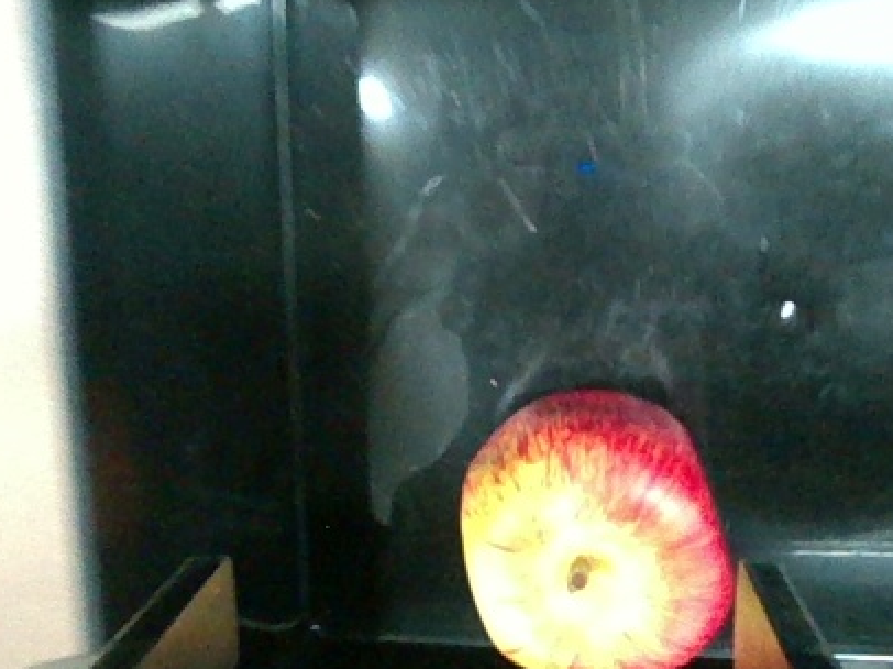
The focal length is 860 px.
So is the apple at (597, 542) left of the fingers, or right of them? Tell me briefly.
Right, that's it.

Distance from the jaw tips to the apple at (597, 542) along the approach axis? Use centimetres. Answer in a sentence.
It's 3.4 cm.

